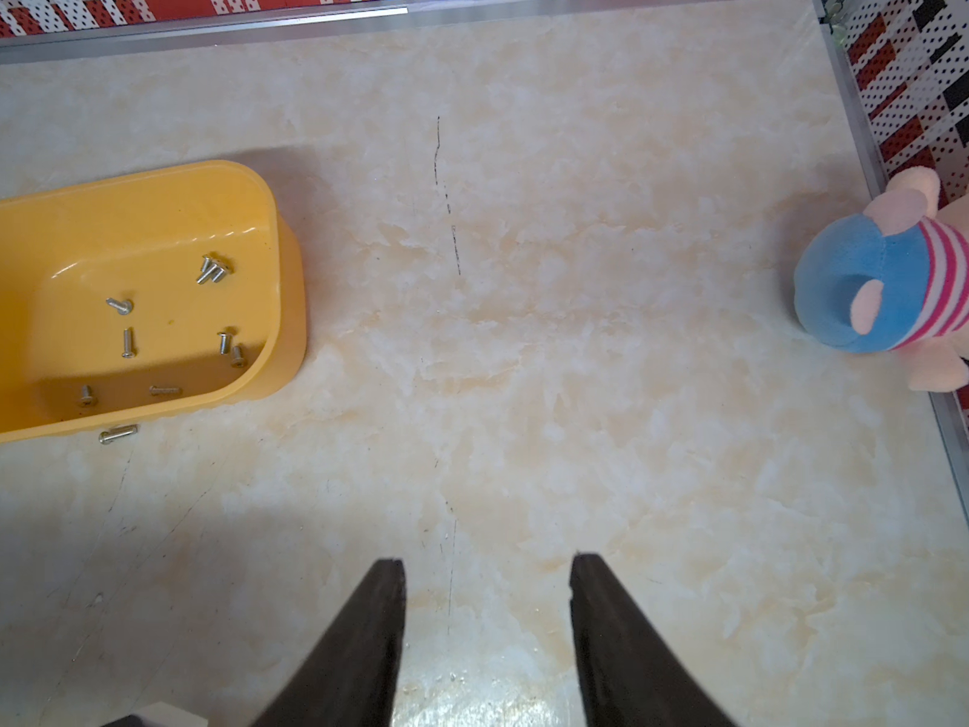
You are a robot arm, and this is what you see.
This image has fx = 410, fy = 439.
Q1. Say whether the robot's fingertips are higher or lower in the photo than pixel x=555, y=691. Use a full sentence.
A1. The robot's fingertips are higher in the photo.

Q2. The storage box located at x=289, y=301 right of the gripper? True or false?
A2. False.

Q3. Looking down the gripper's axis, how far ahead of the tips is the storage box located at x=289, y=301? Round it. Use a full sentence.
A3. The gripper's remaining advance to be level with the storage box located at x=289, y=301 is 21 cm.

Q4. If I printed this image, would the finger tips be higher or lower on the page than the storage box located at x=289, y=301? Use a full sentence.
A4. In the image, the finger tips appear lower than the storage box located at x=289, y=301.

